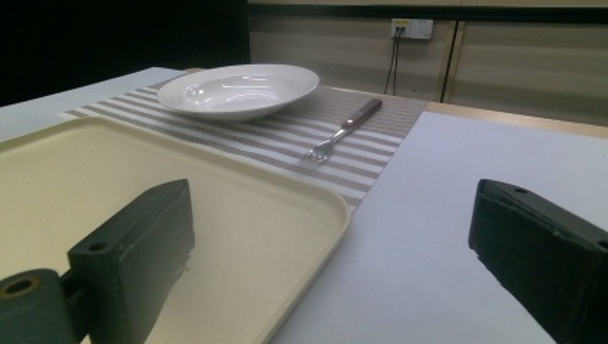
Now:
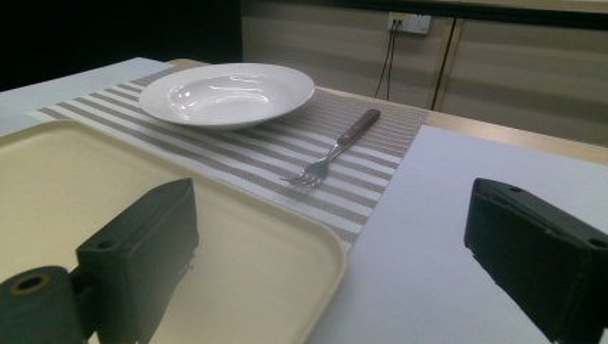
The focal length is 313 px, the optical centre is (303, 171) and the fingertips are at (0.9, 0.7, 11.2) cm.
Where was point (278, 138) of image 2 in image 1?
[287, 126]
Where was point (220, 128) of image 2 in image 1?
[231, 118]
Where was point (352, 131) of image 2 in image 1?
[354, 117]
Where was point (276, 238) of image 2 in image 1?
[285, 203]
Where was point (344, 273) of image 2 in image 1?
[347, 229]
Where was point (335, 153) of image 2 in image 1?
[339, 136]
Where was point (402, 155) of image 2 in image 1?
[403, 136]
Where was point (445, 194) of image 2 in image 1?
[444, 166]
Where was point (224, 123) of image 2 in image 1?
[235, 111]
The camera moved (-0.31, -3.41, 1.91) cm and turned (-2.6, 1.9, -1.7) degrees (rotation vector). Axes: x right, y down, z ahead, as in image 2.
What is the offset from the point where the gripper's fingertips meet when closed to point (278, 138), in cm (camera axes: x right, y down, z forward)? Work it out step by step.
In image 1: (287, 126)
Lens distortion: small
Corrected for the turn = (287, 126) rotated by (2.6, -1.9, 1.7) degrees = (278, 111)
Disparity in y = 111 − 138 = -27 px
Pixels from centre = 111 − 171 = -60 px
Depth = (focal length × move down − pixels from centre × move ahead) / disparity = (313 × (-3.41) − (-60) × 1.91) / (-27) = (-1067.33 − (-114.6)) / (-27) = -952.73 / (-27) = 35.3 cm
Right of the camera = (x − centre x) × depth / focal length = (278 − 303) × 35.3 / 313 = -2.8 cm
Down from the camera = (y − centre y) × depth / focal length = (138 − 171) × 35.3 / 313 = -3.7 cm
From the fingertips = (right, down, depth) − fingertips = (-2.8, -3.7, 35.3) − (0.9, 0.7, 11.2) = (-3.7, -4.4, 24.1) cm
Would closing now pinch that exact spot? no
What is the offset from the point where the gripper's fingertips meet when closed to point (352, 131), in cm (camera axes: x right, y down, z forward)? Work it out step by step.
In image 1: (354, 117)
Lens distortion: small
Corrected for the turn = (354, 117) rotated by (2.6, -1.9, 1.7) degrees = (346, 104)
Disparity in y = 104 − 131 = -27 px
Pixels from centre = 104 − 171 = -67 px
Depth = (focal length × move down − pixels from centre × move ahead) / disparity = (313 × (-3.41) − (-67) × 1.91) / (-27) = (-1067.33 − (-127.97)) / (-27) = -939.36 / (-27) = 34.8 cm
Right of the camera = (x − centre x) × depth / focal length = (352 − 303) × 34.8 / 313 = 5.4 cm
Down from the camera = (y − centre y) × depth / focal length = (131 − 171) × 34.8 / 313 = -4.4 cm
From the fingertips = (right, down, depth) − fingertips = (5.4, -4.4, 34.8) − (0.9, 0.7, 11.2) = (4.5, -5.1, 23.6) cm
Would closing now pinch that exact spot? no
